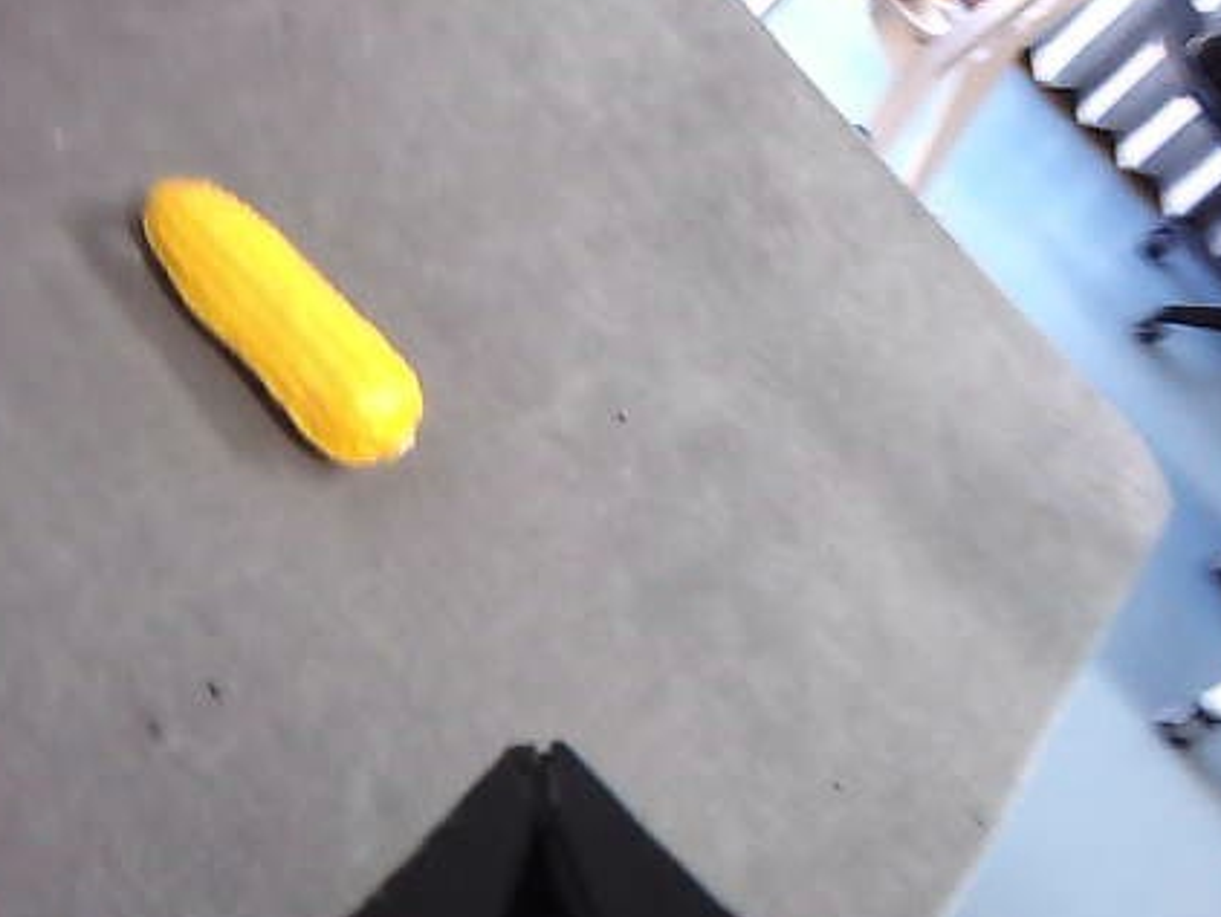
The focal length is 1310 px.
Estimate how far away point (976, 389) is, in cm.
78.5
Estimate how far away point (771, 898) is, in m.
0.51
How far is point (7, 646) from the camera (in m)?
0.41
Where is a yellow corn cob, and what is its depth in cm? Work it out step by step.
Pixel: (337, 377)
Edge pixels: (149, 191), (407, 449)
Span in pixels = sqrt((407 - 149)**2 + (449 - 191)**2) = 365 px
True span ~ 14.4 cm
Distance = focal length * true span / span in pixels = 1310 * 14.4 / 365 = 51.7 cm
